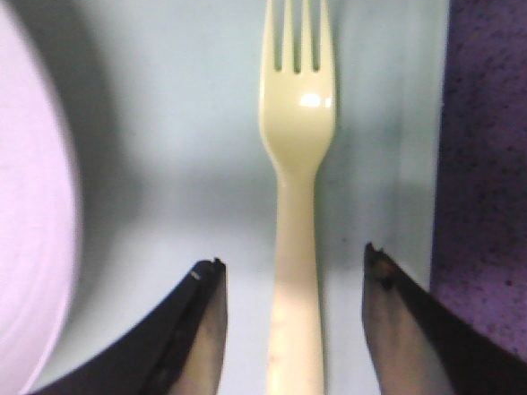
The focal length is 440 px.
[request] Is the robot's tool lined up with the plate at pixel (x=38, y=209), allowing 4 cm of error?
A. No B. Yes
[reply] A. No
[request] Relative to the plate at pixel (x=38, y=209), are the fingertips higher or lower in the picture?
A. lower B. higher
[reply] A. lower
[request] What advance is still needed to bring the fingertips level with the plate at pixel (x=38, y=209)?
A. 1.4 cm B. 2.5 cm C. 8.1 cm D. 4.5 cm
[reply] D. 4.5 cm
